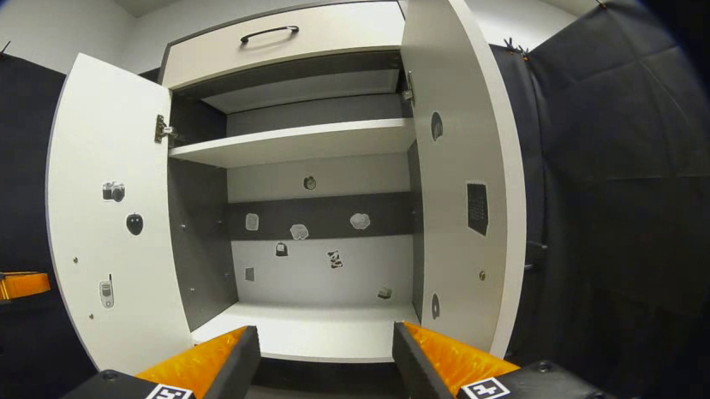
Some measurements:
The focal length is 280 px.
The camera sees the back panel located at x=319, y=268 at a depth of 76.1 cm.
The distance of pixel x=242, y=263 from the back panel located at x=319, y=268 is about 24.1 cm.
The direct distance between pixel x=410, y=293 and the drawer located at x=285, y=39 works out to 78.4 cm.
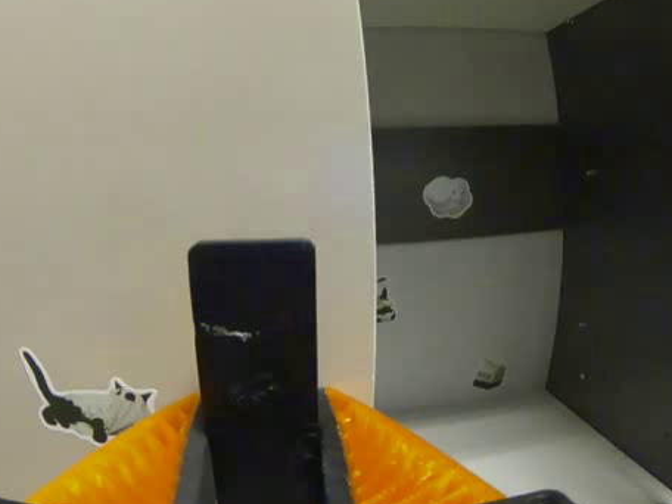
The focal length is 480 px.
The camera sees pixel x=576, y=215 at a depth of 43.4 cm.
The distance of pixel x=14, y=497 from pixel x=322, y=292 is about 19.1 cm.
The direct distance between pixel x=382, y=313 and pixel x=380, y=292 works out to 2.5 cm.
